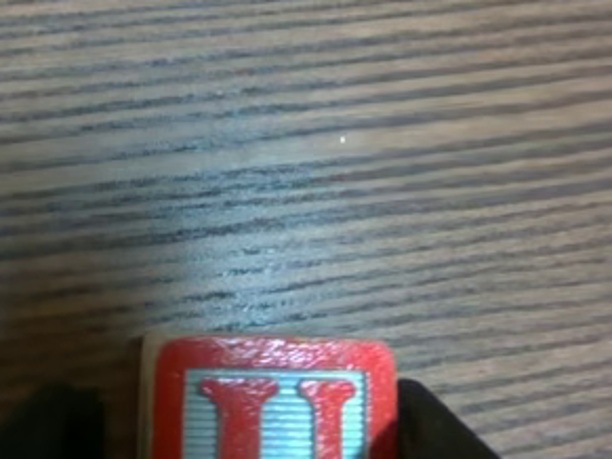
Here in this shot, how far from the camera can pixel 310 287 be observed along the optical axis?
0.121 meters

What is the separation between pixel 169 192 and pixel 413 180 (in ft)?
0.147

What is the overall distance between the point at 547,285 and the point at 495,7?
5.5 centimetres

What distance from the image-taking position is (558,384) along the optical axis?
0.429 ft

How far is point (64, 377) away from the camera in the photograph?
0.108m

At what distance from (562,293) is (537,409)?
21 mm

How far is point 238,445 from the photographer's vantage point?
0.275 feet

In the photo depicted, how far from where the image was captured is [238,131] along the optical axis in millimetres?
121

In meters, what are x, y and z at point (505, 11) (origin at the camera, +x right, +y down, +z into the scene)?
(0.039, -0.044, 0.139)

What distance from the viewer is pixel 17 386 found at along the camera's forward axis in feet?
0.347

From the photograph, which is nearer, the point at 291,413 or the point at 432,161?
the point at 291,413

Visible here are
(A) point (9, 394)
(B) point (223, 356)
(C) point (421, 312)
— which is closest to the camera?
(B) point (223, 356)

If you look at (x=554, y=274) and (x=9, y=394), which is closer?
(x=9, y=394)

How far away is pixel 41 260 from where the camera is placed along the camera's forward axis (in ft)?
0.358

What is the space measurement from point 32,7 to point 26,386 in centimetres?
6.5

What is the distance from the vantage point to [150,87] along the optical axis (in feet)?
0.387

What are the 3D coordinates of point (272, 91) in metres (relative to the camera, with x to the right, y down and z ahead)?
(-0.006, -0.025, 0.124)
